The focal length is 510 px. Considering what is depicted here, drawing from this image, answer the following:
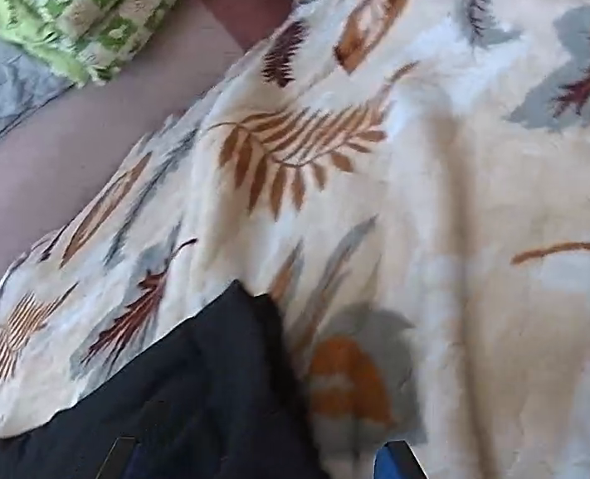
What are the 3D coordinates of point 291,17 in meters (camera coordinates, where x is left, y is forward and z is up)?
(0.000, 0.664, 0.311)

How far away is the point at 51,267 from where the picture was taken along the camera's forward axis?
0.540 metres

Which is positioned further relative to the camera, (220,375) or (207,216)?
(207,216)

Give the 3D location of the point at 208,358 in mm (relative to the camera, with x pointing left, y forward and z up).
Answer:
(34, 196, -47)

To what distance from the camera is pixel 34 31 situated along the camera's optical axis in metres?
0.554

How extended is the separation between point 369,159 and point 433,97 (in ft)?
0.179

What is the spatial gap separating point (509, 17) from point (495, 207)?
0.600 ft

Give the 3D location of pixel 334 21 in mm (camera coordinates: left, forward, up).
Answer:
(-44, 511, 235)

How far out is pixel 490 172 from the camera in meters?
0.204

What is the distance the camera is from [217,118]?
0.394 meters

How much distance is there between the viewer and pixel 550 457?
12.0cm

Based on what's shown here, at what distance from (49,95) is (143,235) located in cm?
38.7

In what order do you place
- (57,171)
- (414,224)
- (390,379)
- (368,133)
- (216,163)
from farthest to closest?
(57,171) → (216,163) → (368,133) → (414,224) → (390,379)

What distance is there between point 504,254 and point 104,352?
0.267 m

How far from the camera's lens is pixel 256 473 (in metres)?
0.139

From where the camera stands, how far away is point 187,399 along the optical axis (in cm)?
19.1

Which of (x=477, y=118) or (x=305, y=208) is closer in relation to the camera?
(x=477, y=118)

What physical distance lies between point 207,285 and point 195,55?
0.517 metres

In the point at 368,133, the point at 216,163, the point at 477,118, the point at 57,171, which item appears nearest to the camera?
the point at 477,118

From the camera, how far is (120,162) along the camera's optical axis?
71.5 centimetres

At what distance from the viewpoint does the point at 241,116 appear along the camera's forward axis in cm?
39.0

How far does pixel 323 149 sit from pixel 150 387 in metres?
0.187

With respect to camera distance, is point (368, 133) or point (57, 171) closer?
point (368, 133)
